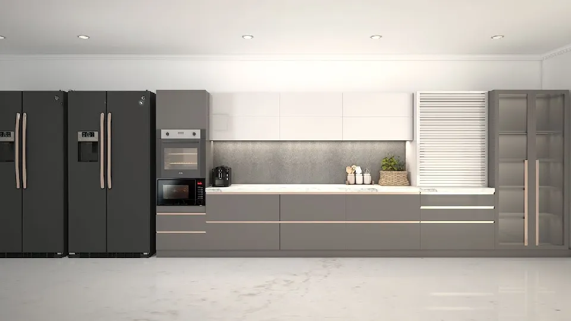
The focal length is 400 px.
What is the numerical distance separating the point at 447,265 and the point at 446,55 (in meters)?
2.79

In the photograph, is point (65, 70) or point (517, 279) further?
point (65, 70)

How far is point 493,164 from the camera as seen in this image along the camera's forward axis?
499 centimetres

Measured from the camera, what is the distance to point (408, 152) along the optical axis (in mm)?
5445

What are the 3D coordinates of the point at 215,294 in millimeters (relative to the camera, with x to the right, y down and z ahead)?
(-627, 1204, 3627)

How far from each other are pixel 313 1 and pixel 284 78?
197cm

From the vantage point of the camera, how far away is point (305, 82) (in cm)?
554

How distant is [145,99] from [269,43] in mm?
1649

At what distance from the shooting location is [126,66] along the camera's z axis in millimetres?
5508

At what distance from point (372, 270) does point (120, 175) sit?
315 cm

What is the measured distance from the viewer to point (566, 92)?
16.2ft

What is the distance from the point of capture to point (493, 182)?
4.98 meters

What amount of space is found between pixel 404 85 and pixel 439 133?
870 mm

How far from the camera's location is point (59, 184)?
16.0 ft

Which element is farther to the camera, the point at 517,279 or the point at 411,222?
the point at 411,222

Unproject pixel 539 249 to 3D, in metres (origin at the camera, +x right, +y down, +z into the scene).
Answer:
(3.13, 1.10, 4.98)

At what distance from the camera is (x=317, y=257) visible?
4941mm

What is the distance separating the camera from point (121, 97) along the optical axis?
4863mm

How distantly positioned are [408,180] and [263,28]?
2725 millimetres

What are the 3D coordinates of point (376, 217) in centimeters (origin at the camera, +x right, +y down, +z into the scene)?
(112, 69, 494)
